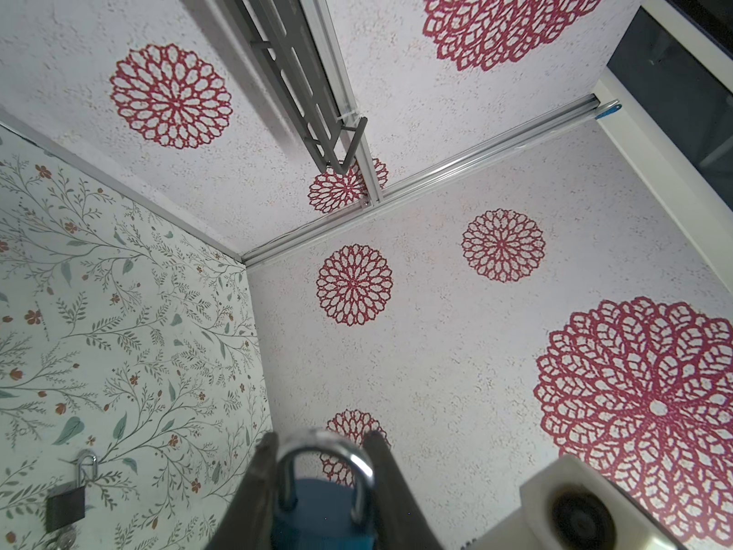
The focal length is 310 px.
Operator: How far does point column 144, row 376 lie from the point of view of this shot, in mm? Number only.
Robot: 416
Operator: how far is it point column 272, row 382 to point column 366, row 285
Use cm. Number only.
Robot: 34.8
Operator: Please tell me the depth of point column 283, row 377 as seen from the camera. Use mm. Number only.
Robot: 795
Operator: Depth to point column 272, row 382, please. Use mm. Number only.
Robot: 797
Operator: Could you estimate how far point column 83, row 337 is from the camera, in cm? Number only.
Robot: 34.5
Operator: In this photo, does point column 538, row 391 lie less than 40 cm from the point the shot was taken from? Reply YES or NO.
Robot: NO.
